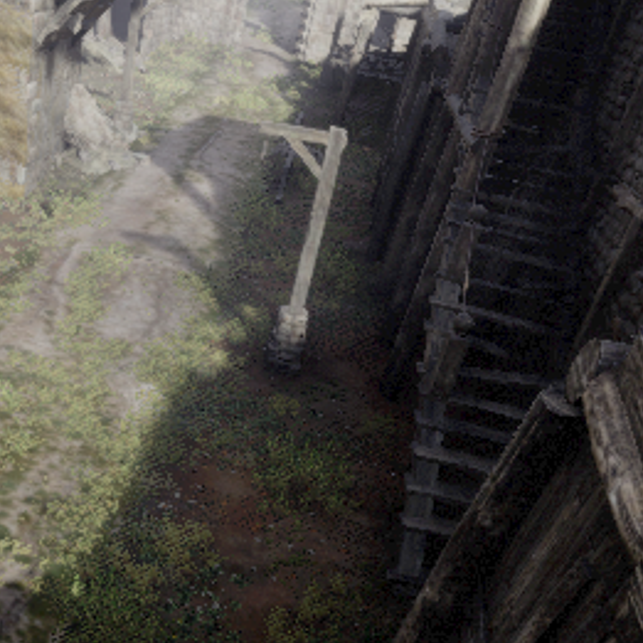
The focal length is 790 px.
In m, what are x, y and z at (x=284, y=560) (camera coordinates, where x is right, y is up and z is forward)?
(-0.57, -3.44, 11.04)

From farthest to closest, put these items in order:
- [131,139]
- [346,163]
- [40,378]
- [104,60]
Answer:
[104,60]
[346,163]
[131,139]
[40,378]

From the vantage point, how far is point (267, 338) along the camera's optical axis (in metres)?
17.1

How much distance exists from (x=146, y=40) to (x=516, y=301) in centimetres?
2709

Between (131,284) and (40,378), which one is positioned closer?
(40,378)

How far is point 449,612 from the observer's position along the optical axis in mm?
7990

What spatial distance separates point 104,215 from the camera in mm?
21059

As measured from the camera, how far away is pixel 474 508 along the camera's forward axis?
761 centimetres

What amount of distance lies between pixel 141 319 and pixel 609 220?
29.5 ft

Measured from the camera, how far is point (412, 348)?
51.7ft

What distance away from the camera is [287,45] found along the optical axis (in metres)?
45.2

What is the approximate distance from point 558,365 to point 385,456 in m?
3.24

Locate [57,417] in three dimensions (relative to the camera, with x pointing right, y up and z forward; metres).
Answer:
(-4.49, -1.64, 12.74)

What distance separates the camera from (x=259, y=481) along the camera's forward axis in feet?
41.7

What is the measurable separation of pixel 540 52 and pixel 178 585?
44.8ft

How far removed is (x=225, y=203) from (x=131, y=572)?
1549 cm

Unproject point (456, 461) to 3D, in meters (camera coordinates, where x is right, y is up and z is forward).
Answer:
(1.92, -2.12, 11.90)

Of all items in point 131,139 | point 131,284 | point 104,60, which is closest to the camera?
point 131,284

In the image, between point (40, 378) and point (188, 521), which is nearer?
point (188, 521)

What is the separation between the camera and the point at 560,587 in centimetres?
586

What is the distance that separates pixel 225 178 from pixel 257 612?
1792cm

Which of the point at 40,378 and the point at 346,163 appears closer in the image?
the point at 40,378

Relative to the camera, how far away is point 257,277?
66.3 ft
